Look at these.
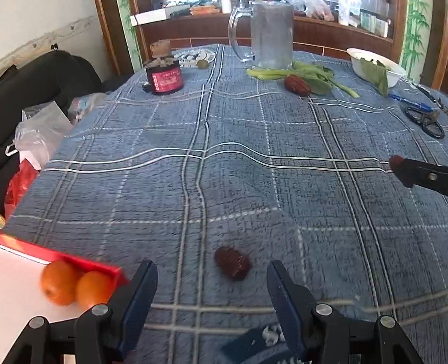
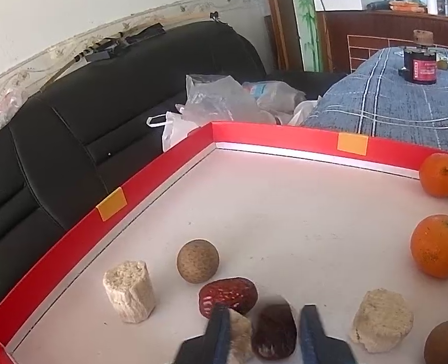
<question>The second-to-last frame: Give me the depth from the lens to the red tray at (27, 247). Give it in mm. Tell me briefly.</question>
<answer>It's about 134mm away.</answer>
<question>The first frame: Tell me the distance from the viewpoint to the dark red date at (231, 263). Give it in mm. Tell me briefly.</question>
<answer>About 145mm.</answer>
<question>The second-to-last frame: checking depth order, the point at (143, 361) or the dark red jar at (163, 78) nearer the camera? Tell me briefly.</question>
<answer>I'd say the point at (143, 361).</answer>
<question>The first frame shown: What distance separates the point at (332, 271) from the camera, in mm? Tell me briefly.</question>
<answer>The point at (332, 271) sits about 141mm away.</answer>
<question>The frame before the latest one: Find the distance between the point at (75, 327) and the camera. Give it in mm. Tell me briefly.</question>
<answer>54mm or so.</answer>
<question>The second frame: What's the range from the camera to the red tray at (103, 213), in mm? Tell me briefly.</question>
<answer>Approximately 207mm.</answer>
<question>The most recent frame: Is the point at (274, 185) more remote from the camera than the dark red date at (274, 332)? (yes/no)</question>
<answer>yes</answer>
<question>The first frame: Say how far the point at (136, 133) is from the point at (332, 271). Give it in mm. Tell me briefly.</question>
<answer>Roughly 265mm in a straight line.</answer>
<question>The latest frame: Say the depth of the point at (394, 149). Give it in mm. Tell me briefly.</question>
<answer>Its depth is about 222mm.</answer>
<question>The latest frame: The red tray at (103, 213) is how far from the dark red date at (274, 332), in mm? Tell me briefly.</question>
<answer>Somewhere around 144mm.</answer>
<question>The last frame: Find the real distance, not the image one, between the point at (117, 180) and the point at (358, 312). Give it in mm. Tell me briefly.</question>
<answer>About 889mm apart.</answer>
